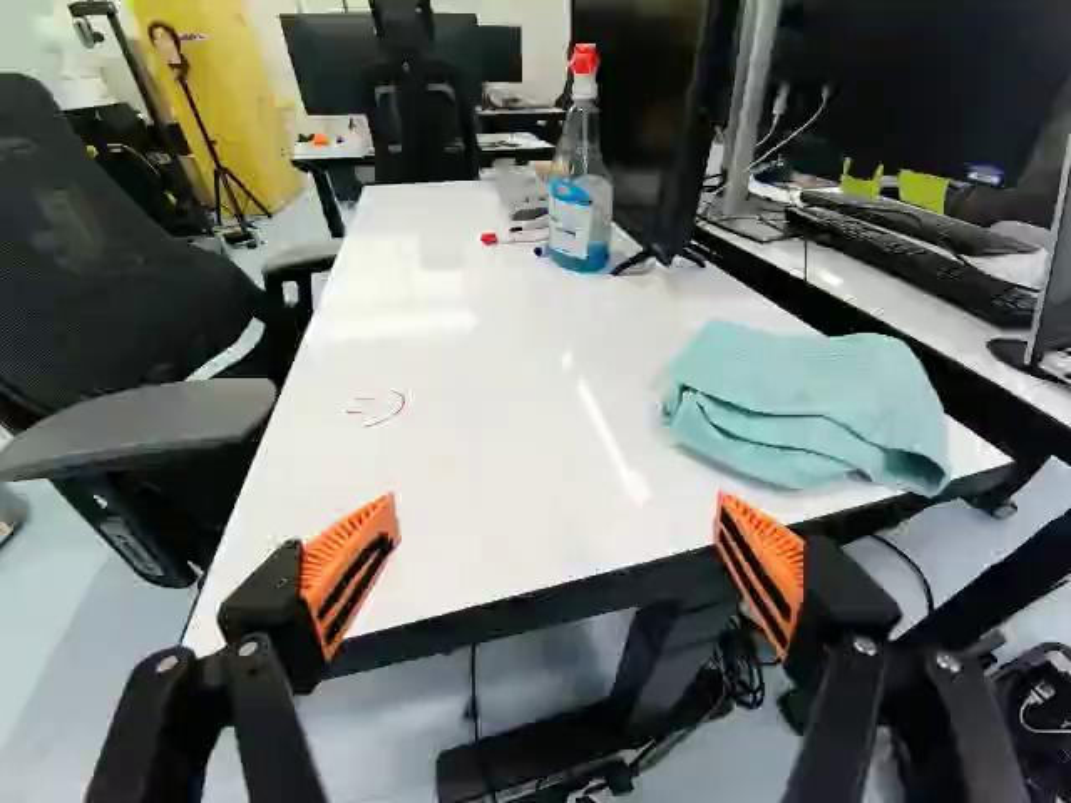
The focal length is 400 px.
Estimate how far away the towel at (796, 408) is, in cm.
31.8
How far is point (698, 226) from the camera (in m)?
0.791
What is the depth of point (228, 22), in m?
3.421
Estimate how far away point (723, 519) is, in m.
0.173
